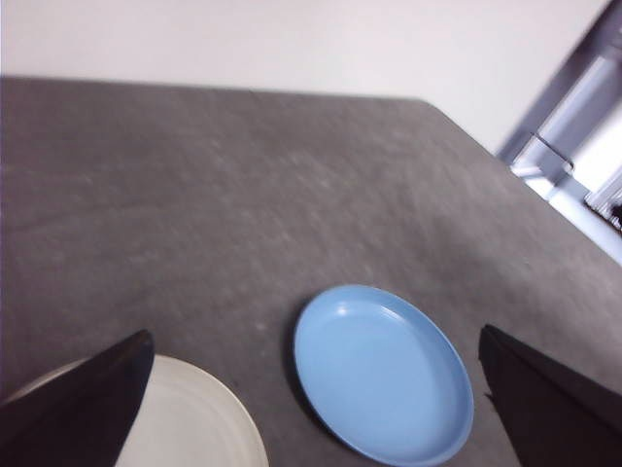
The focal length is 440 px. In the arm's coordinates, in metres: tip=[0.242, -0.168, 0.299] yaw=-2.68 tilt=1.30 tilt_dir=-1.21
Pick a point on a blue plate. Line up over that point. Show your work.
Blue plate: at (384, 374)
Spot straight below the gripper: below the picture
Error right in the picture ≈ 0.163 m
Error up in the picture ≈ 0.204 m
Picture right, in the arm's axes = (cos(yaw), sin(yaw)) = (cos(-2.68), sin(-2.68)) = (-0.895, -0.445)
Picture up, in the arm's axes = (-sin(yaw), cos(yaw)) = (0.445, -0.895)
Move = error right * picture right + error up * picture up = 0.163 * (-0.895, -0.445) + 0.204 * (0.445, -0.895) = (-0.055, -0.255) m
Goal = tip + move = (0.242, -0.168) + (-0.055, -0.255) = (0.187, -0.423) m
Distance to move = sqrt((-0.055)^2 + (-0.255)^2) = 0.261 m
Lined up already (within 0.02 m)? 0.261 >= 0.02, so no
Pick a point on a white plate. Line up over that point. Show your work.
White plate: at (195, 423)
Spot straight below the gripper: below the picture
Error right in the picture ≈ -0.016 m
Error up in the picture ≈ 0.118 m
Picture right, in the arm's axes = (cos(yaw), sin(yaw)) = (cos(-2.68), sin(-2.68)) = (-0.895, -0.445)
Picture up, in the arm's axes = (-sin(yaw), cos(yaw)) = (0.445, -0.895)
Move = error right * picture right + error up * picture up = -0.016 * (-0.895, -0.445) + 0.118 * (0.445, -0.895) = (0.067, -0.098) m
Goal = tip + move = (0.242, -0.168) + (0.067, -0.098) = (0.309, -0.266) m
Distance to move = sqrt(0.067^2 + (-0.098)^2) = 0.119 m
Lined up already (within 0.02 m)? 0.119 >= 0.02, so no
